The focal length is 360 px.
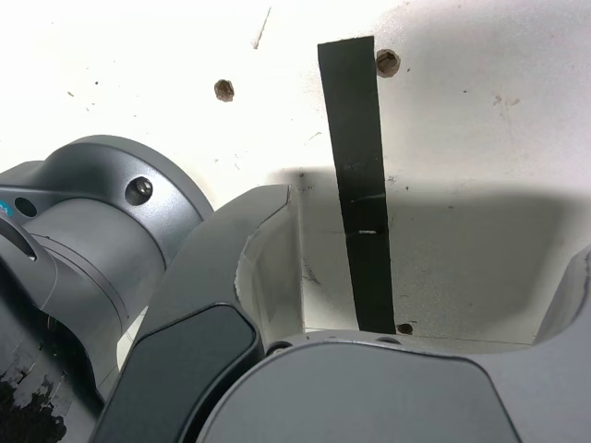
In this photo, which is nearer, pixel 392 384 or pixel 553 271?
pixel 392 384

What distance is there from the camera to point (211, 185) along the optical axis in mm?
174

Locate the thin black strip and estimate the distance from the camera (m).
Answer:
(362, 185), 0.154 m

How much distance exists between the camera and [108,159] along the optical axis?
0.537ft

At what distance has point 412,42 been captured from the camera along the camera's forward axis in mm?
121

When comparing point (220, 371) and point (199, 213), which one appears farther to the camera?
point (199, 213)

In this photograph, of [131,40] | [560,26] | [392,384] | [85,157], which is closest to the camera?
[392,384]

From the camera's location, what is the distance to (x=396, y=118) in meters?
0.14

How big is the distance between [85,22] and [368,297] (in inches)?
7.03

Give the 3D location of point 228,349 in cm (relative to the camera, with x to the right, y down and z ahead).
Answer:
(-1.2, 2.3, 6.6)

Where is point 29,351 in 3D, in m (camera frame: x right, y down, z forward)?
(-0.087, 0.043, 0.118)

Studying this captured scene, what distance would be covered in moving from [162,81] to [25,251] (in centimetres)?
8.3

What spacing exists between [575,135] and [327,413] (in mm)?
131

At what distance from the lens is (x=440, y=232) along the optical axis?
15.7 cm

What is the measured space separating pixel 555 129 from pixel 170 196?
0.16m

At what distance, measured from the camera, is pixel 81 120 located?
0.565 ft

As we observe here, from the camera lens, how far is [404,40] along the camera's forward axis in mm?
121

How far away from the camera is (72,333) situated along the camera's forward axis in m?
0.13
